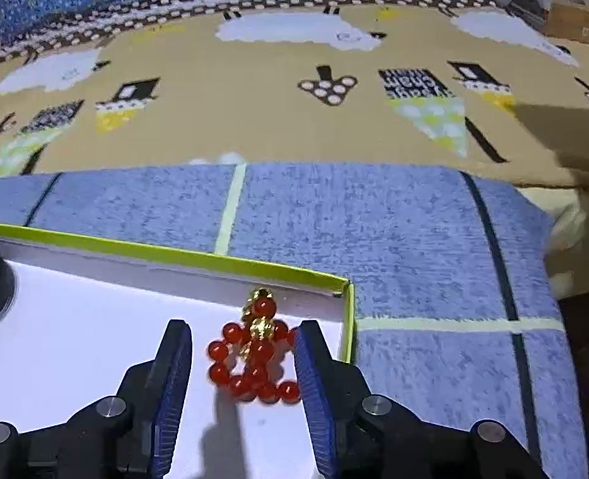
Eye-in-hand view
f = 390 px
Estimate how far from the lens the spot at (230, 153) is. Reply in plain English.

Looking through the camera, the spot at (230, 153) is about 39.8 cm away.

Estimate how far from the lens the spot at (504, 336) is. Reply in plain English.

Looking through the camera, the spot at (504, 336) is about 16.8 cm away.

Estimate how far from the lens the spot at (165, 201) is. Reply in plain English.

Looking through the camera, the spot at (165, 201) is about 24.0 cm away.

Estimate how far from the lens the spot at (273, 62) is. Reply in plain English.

Looking through the camera, the spot at (273, 62) is about 57.6 cm away.

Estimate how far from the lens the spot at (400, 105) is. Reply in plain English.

Looking through the camera, the spot at (400, 105) is about 45.7 cm away.

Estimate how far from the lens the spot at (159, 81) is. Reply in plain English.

Looking through the camera, the spot at (159, 81) is about 55.4 cm away.

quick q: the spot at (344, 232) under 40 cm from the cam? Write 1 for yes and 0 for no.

1

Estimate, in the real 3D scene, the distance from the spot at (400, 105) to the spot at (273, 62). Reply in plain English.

The actual distance between the spot at (400, 105) and the spot at (273, 62) is close to 23.3 cm.

